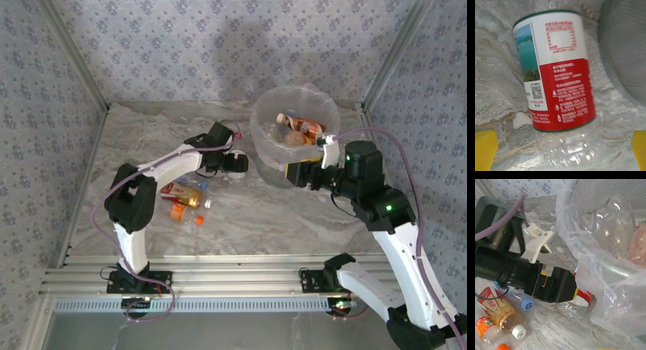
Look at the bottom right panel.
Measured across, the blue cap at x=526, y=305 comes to 0.032m.
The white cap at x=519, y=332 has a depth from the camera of 0.455m.
